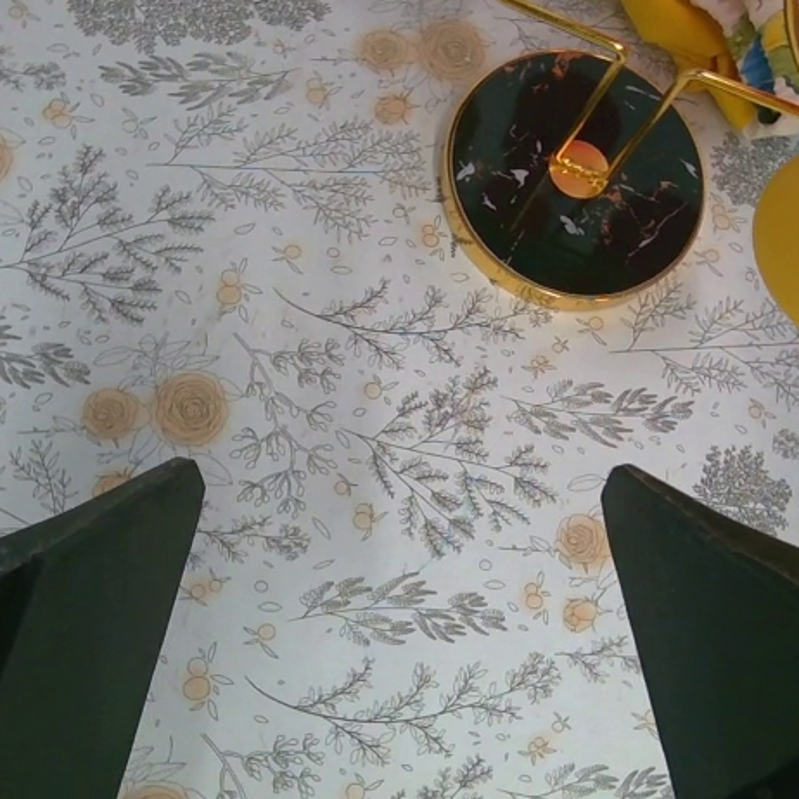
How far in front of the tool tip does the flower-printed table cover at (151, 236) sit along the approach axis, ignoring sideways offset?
About 0.218 m
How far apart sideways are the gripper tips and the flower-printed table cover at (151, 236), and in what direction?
0.137 m left
